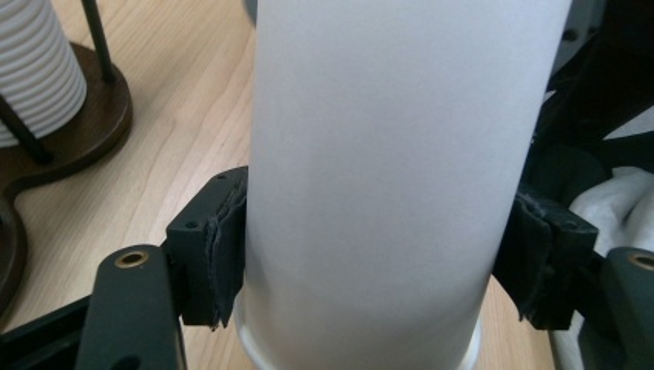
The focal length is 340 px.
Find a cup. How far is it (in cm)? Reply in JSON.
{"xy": [386, 154], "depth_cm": 5.9}
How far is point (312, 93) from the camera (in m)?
0.059
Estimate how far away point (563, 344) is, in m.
0.196
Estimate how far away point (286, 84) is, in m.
0.062
